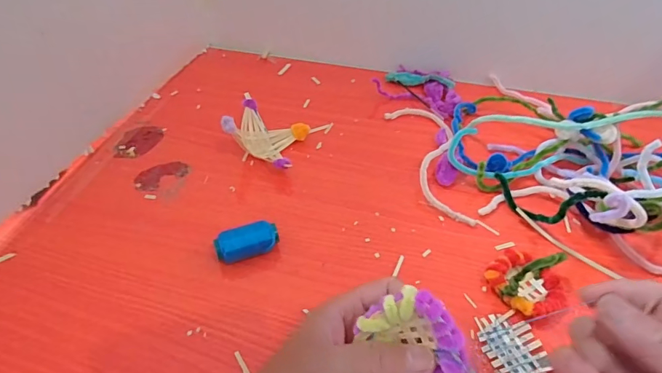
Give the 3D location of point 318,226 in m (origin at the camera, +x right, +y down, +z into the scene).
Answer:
(-0.011, 0.038, 0.403)

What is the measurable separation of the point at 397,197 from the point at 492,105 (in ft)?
0.676

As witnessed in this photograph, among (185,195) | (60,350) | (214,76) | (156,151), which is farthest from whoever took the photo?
(214,76)

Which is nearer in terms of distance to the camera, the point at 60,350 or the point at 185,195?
the point at 60,350

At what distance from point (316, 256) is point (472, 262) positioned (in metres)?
0.139

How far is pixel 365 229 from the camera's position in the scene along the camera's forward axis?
1.313 ft

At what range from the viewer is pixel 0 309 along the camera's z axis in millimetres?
333

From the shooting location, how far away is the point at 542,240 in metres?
0.402

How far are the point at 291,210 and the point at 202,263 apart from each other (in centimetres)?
9.8

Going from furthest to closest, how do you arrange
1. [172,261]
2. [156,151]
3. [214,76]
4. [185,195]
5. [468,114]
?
[214,76]
[468,114]
[156,151]
[185,195]
[172,261]

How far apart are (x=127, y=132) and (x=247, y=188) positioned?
6.79 inches

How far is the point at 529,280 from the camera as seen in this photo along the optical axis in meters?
0.364

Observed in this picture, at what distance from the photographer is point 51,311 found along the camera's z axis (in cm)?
33.3

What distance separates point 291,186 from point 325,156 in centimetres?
5.9

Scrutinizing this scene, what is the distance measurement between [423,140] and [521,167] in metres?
0.112

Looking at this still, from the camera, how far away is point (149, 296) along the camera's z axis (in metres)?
0.345

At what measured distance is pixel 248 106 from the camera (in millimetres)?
478

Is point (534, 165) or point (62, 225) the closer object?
point (62, 225)

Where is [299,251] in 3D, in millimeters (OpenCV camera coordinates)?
(-29, 59, 382)

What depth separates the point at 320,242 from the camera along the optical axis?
0.390 metres

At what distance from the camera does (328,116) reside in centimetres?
52.5

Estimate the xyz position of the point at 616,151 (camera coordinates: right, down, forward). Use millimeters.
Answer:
(297, -36, 437)
